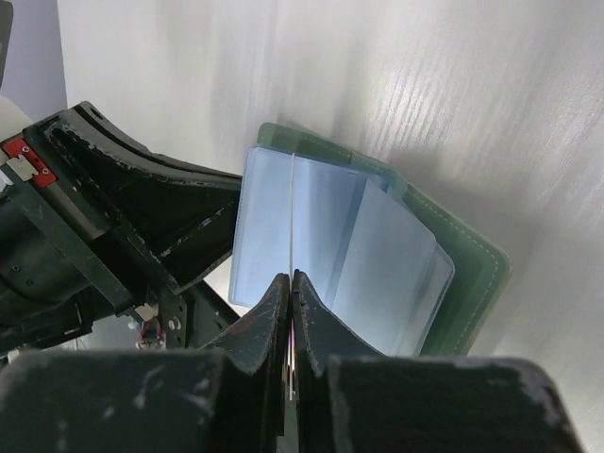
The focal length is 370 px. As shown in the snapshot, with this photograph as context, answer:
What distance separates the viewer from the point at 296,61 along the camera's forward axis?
200 mm

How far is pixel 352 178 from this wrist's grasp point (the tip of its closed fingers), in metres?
0.06

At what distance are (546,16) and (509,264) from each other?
0.283ft

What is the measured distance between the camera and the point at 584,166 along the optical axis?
0.399 feet

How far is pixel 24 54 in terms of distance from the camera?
1.614 feet

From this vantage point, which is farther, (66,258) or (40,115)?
(40,115)

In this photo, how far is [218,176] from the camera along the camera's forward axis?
0.20 m

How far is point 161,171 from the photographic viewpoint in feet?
0.59

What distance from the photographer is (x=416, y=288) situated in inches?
6.22

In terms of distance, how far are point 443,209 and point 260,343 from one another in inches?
4.24

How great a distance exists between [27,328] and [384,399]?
1.311ft

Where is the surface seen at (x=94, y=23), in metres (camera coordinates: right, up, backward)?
(-0.217, 0.217, -0.383)

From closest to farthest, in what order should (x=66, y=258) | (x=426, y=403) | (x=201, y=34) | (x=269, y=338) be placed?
1. (x=426, y=403)
2. (x=269, y=338)
3. (x=66, y=258)
4. (x=201, y=34)

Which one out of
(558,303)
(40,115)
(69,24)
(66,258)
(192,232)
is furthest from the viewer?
(40,115)

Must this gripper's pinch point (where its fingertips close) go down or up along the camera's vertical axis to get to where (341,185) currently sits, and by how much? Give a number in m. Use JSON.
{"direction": "up", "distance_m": 0.042}

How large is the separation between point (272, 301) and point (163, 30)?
10.75 inches

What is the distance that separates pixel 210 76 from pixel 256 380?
0.839 feet

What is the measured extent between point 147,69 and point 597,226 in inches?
13.27

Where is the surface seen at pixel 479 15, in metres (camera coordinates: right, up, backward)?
(0.065, 0.078, -0.134)

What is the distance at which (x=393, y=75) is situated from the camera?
16.2cm

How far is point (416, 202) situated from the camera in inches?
6.44

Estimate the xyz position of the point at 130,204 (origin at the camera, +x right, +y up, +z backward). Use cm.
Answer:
(-8.2, 1.2, -17.7)

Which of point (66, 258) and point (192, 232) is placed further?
point (192, 232)

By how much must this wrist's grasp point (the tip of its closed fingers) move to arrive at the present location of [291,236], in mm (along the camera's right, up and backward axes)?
(-2, 17, -41)

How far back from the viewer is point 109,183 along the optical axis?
17.0 centimetres

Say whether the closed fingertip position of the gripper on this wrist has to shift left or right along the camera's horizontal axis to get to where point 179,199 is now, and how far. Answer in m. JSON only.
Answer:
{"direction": "left", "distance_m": 0.058}

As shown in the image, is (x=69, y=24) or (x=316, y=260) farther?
(x=69, y=24)
